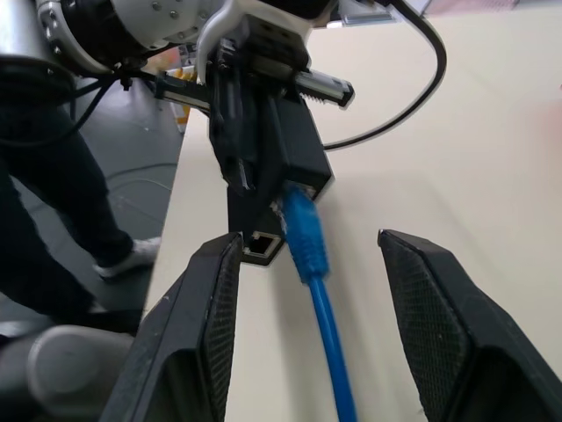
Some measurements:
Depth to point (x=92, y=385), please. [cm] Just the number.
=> 33.5
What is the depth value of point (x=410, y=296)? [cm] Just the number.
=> 8.0
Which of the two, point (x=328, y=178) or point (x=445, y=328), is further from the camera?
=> point (x=328, y=178)
